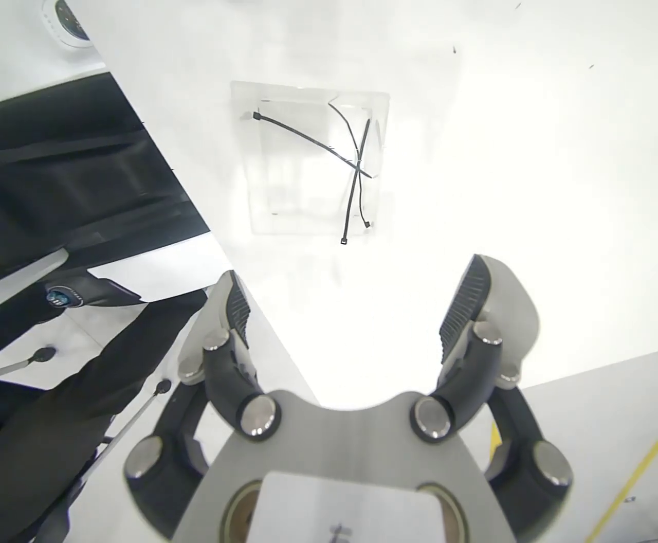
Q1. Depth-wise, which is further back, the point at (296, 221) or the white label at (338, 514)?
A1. The point at (296, 221).

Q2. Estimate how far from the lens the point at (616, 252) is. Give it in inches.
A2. Approx. 9.9 inches.

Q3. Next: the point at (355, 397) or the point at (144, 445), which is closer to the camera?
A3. The point at (144, 445).

